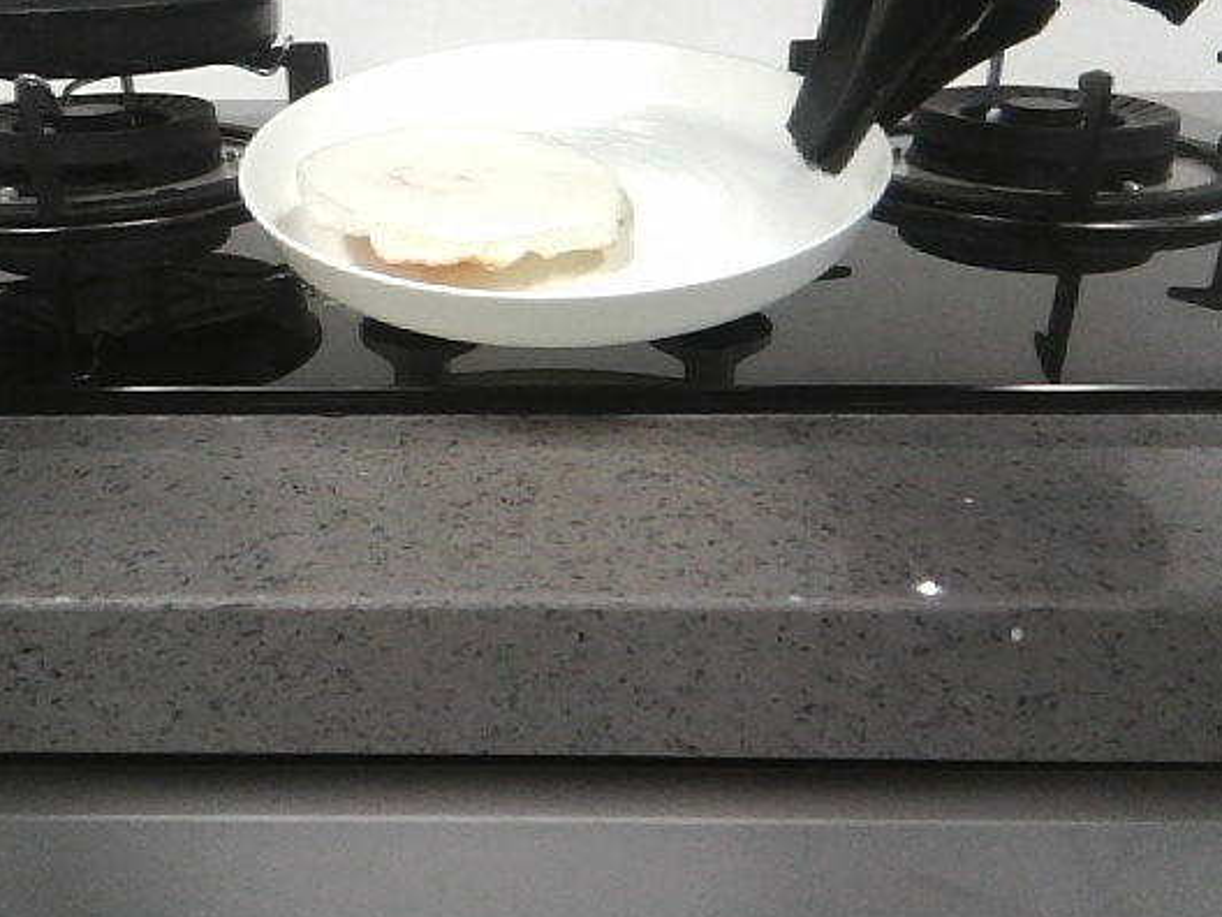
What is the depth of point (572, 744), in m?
0.244
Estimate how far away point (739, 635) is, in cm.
23.3
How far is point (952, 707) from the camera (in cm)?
24.0
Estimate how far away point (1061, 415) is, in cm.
30.7
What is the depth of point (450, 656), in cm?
23.6
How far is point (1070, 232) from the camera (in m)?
0.442
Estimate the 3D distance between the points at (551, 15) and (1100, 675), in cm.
62.7
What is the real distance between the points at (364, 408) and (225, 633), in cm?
9.1
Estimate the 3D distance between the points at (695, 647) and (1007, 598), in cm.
6.4
